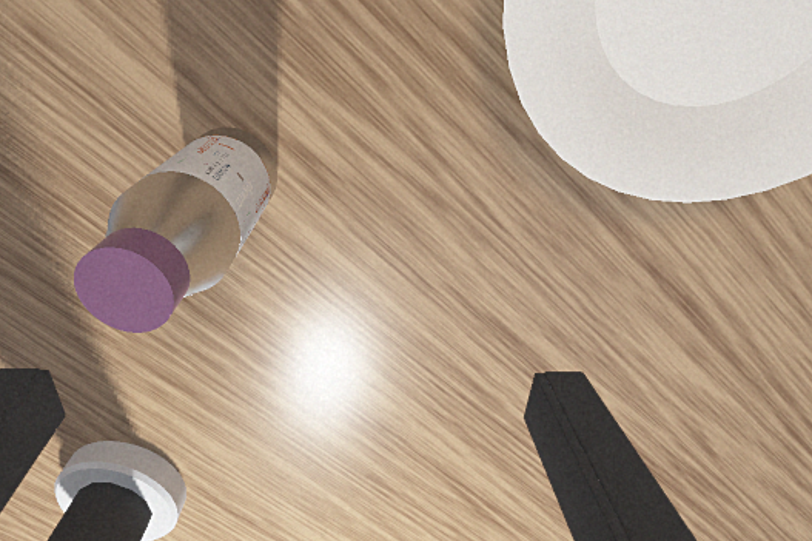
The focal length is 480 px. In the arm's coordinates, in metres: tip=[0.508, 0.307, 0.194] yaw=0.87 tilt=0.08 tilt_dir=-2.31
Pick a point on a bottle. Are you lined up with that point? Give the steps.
Bottle: at (176, 230)
Spot straight below the gripper: (353, 160)
Offset right in the picture: about -0.049 m
Offset up in the picture: about 0.003 m
Picture right, in the arm's axes = (cos(yaw), sin(yaw)) = (cos(0.87), sin(0.87)) = (0.645, 0.764)
Picture up, in the arm's axes = (-sin(yaw), cos(yaw)) = (-0.764, 0.645)
Move = offset right * picture right + offset up * picture up = -0.049 * (0.645, 0.764) + 0.003 * (-0.764, 0.645) = (-0.034, -0.036) m
New position = tip + move = (0.508, 0.307) + (-0.034, -0.036) = (0.474, 0.271) m
Distance to move = sqrt((-0.034)^2 + (-0.036)^2) = 0.050 m
Lined up (within 0.02 m)? 0.050 >= 0.02, so no
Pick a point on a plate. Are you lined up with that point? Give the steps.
Plate: at (681, 30)
Spot straight below the gripper: (353, 160)
Offset right in the picture: about 0.131 m
Offset up in the picture: about 0.058 m
Picture right, in the arm's axes = (cos(yaw), sin(yaw)) = (cos(0.87), sin(0.87)) = (0.645, 0.764)
Picture up, in the arm's axes = (-sin(yaw), cos(yaw)) = (-0.764, 0.645)
Move = offset right * picture right + offset up * picture up = 0.131 * (0.645, 0.764) + 0.058 * (-0.764, 0.645) = (0.040, 0.137) m
New position = tip + move = (0.508, 0.307) + (0.040, 0.137) = (0.548, 0.444) m
Distance to move = sqrt(0.040^2 + 0.137^2) = 0.143 m
Lined up (within 0.02 m)? 0.143 >= 0.02, so no
